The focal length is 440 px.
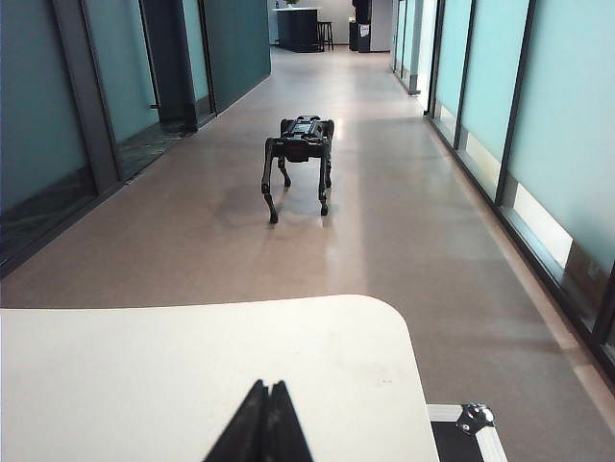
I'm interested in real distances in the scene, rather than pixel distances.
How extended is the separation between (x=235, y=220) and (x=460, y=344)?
4.010ft

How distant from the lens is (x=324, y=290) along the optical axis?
1618 mm

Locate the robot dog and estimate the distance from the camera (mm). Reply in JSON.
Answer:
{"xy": [300, 144], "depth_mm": 2078}

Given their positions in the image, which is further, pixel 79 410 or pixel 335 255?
pixel 335 255

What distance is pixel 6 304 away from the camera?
5.105 ft

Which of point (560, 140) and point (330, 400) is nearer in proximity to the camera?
point (330, 400)

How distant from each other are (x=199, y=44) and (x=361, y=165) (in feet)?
6.158

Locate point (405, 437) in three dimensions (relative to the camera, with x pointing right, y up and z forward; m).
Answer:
(0.060, -0.134, 0.284)

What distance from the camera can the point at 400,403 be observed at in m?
0.309

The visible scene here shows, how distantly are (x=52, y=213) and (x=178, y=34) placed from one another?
183.2 centimetres

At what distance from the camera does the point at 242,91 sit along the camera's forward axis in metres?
4.607

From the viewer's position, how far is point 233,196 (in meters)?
2.441

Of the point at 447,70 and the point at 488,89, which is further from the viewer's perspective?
the point at 447,70

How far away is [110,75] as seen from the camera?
9.120 ft

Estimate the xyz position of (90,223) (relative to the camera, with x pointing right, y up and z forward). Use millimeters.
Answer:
(-1087, 28, 2149)

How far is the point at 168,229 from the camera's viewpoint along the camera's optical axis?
208.6cm

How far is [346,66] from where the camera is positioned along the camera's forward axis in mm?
5301

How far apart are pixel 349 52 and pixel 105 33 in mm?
3883

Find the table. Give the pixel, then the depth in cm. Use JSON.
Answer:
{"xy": [193, 357], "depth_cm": 35.8}
